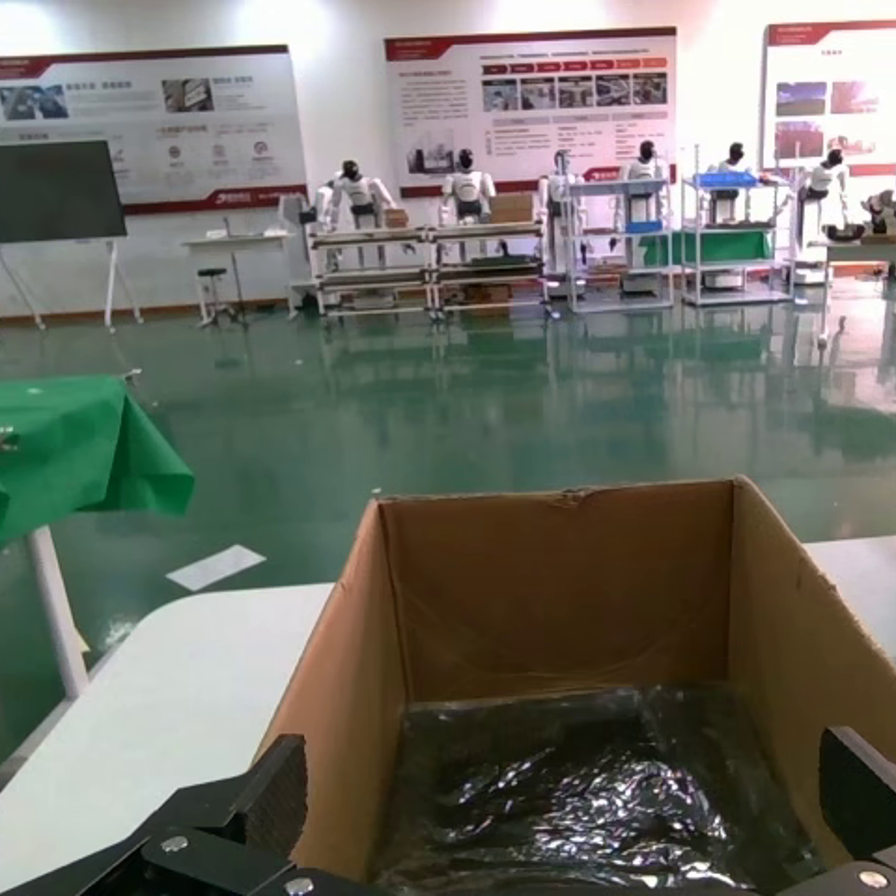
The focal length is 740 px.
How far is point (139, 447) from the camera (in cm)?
163.9
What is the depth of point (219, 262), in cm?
689.1
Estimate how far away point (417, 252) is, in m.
6.907
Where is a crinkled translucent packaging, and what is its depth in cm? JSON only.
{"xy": [615, 788], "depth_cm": 43.4}
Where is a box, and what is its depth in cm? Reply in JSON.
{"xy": [682, 583], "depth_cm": 49.8}
